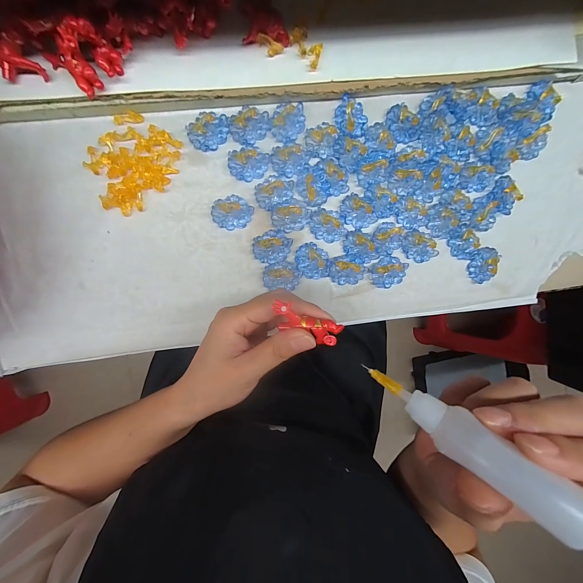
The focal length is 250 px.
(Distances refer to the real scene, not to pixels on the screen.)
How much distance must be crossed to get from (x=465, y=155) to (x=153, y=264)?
32.5 cm

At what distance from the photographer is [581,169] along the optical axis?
26.7 cm

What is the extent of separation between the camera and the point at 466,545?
0.255 meters

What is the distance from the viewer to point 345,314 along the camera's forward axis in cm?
26.0

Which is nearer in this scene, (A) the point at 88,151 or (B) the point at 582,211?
(A) the point at 88,151

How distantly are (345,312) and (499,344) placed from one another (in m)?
0.696

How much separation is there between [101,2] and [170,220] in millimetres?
152

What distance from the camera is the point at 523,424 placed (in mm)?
110

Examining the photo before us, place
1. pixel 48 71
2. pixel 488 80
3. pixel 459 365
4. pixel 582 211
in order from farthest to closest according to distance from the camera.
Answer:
pixel 459 365, pixel 582 211, pixel 488 80, pixel 48 71

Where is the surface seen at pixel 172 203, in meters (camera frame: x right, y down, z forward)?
(-0.110, -0.081, 0.233)

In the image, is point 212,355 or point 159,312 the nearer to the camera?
point 212,355

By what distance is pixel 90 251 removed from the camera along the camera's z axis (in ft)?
0.756

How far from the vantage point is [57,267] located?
0.229 metres

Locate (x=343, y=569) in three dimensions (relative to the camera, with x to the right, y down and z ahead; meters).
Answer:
(0.034, 0.184, 0.166)

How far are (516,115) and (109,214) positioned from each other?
0.396 m

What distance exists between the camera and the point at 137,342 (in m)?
0.239

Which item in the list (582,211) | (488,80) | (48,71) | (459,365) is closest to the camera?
(48,71)

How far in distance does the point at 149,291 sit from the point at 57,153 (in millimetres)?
140

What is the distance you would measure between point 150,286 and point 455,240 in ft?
1.014

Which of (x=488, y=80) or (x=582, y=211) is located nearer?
(x=488, y=80)

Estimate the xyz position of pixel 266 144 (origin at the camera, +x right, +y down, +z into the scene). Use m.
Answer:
(-0.024, -0.139, 0.237)

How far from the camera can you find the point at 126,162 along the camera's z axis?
222 millimetres

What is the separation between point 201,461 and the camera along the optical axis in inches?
7.86
